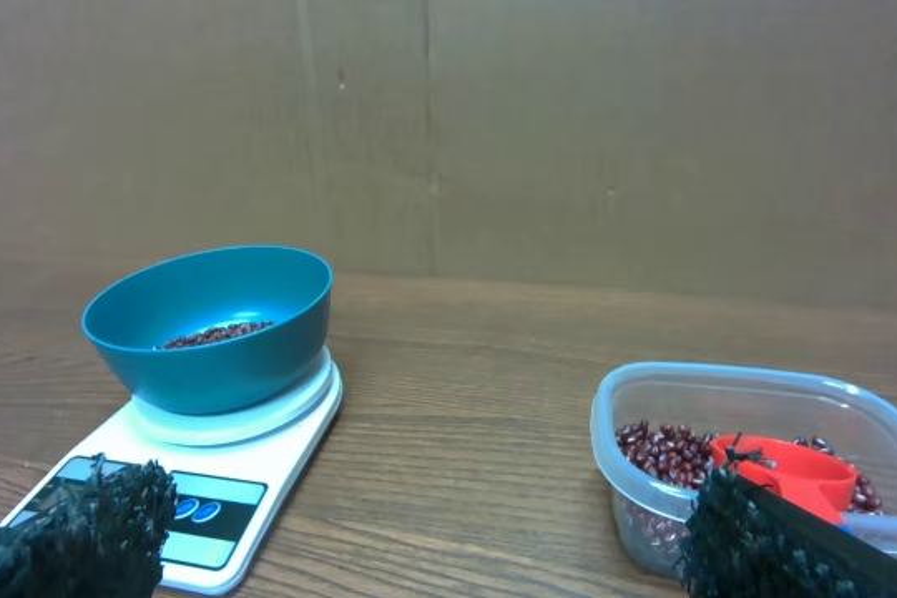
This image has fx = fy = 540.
Operator: Could you estimate how far the scale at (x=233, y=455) is from the fingertips of the gripper, in m? Format: JSON
Robot: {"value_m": 0.288}
Operator: Could you estimate how far the red scoop is from the fingertips of the gripper, in m? Format: JSON
Robot: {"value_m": 0.229}
